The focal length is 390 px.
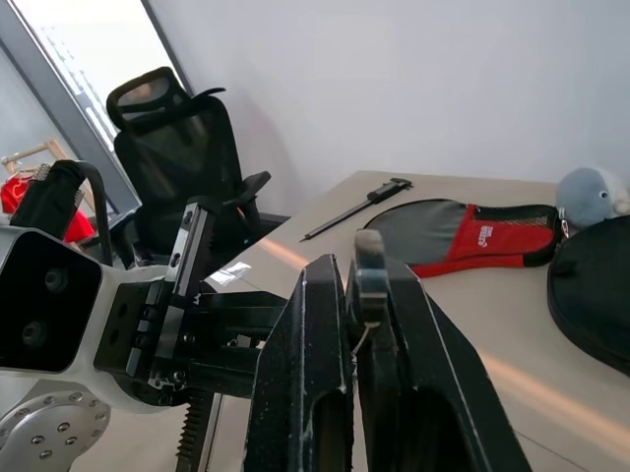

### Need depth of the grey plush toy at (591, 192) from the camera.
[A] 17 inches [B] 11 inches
A

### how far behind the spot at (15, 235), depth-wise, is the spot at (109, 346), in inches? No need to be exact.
1 inch

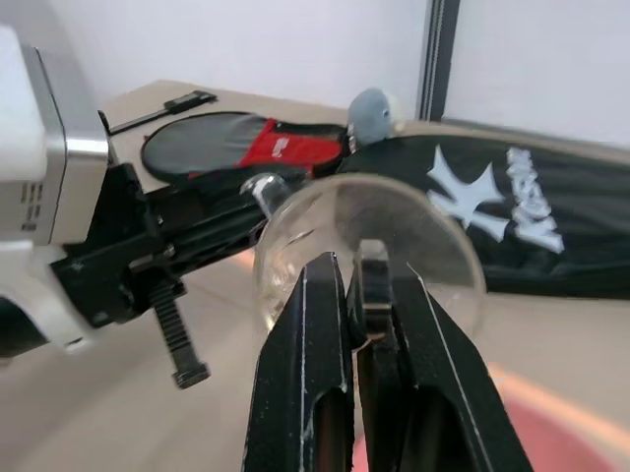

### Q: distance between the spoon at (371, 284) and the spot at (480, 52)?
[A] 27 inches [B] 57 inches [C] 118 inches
A

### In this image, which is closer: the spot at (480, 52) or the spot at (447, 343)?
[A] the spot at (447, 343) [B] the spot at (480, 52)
A

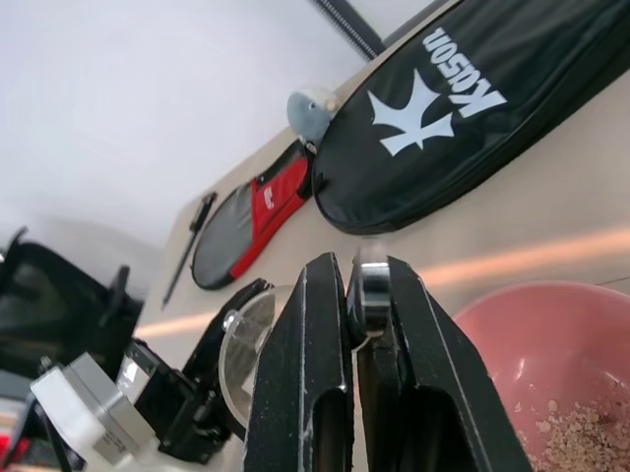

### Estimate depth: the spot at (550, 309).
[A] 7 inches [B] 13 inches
A

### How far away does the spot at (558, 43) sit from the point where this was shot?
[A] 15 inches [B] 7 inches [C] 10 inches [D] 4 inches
C

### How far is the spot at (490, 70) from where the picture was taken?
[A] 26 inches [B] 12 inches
B

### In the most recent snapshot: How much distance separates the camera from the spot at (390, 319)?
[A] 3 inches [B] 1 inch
A

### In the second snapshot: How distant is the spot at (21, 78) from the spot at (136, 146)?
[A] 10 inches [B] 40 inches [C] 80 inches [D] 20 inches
D

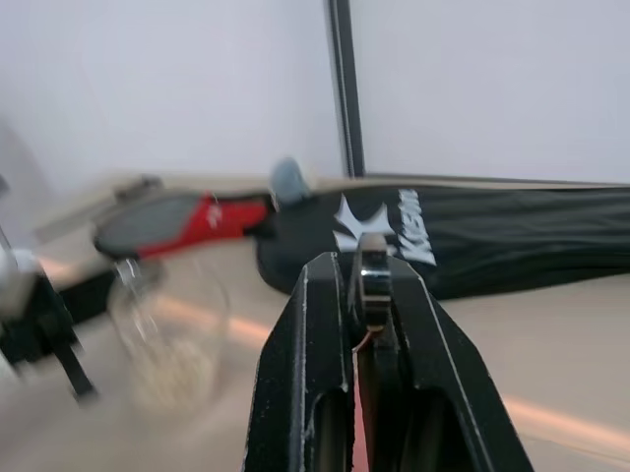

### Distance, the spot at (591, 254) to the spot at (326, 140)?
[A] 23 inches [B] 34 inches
A

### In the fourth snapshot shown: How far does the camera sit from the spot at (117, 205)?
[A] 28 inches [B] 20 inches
A

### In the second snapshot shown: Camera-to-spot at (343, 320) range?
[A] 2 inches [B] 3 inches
B

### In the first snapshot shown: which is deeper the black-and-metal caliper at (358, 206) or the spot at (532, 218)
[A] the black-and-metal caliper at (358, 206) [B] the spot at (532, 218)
A

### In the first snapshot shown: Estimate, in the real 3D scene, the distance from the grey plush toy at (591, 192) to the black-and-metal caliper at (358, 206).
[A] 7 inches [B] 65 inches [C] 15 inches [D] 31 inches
C

